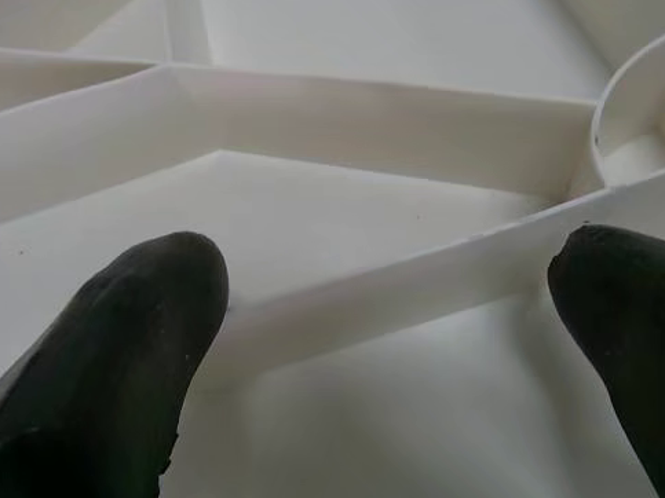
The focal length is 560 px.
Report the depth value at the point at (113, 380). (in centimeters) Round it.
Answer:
About 6cm.
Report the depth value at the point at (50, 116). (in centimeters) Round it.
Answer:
About 14cm.
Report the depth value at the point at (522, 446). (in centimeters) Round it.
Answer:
About 11cm.
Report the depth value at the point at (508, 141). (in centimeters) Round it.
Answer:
About 12cm.
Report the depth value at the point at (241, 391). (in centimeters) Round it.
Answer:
About 12cm.
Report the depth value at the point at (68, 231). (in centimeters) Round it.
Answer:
About 15cm.
